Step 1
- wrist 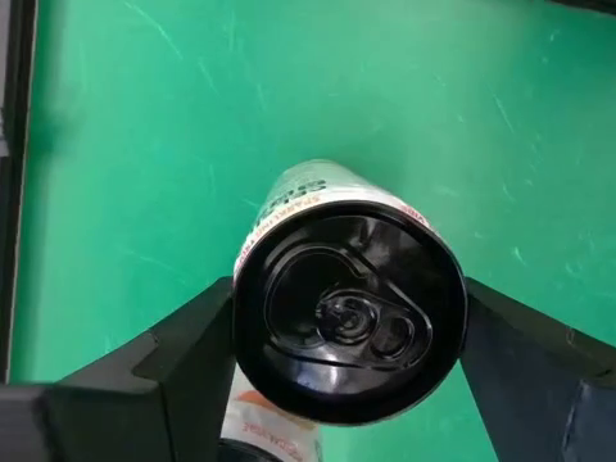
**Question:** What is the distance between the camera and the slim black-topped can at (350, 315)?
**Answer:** The range from the camera to the slim black-topped can at (350, 315) is 9.2 centimeters.

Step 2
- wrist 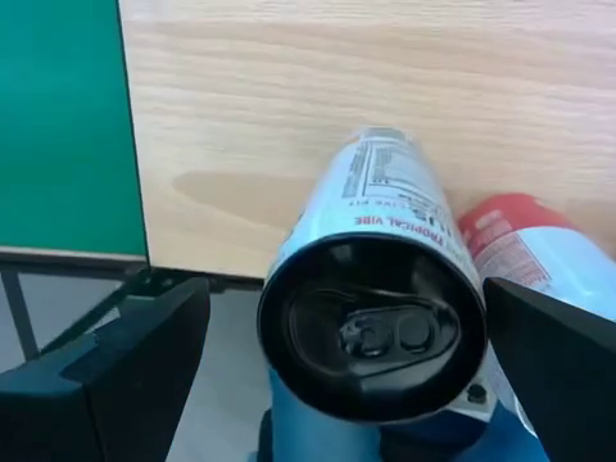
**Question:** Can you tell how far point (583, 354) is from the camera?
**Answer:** The camera's distance to point (583, 354) comes out to 7.2 centimeters.

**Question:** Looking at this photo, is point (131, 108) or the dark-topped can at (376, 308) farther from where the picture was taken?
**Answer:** For point (131, 108) versus the dark-topped can at (376, 308), the deeper object is point (131, 108).

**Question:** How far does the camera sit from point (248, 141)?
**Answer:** Measured from the camera, point (248, 141) is 24.9 centimeters away.

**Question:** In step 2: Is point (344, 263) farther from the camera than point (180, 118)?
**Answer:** No

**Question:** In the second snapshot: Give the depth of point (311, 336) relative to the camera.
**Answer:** Looking through the camera, point (311, 336) is about 10.2 centimeters away.

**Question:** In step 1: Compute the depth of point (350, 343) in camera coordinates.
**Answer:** Point (350, 343) has a depth from the camera of 9.3 centimeters.

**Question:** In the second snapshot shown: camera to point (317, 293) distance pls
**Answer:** The distance from the camera to point (317, 293) is 10.0 centimeters.

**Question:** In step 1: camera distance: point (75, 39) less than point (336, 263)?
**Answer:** No

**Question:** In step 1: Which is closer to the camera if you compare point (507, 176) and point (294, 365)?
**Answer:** Of point (507, 176) and point (294, 365), the shallower in depth is point (294, 365).

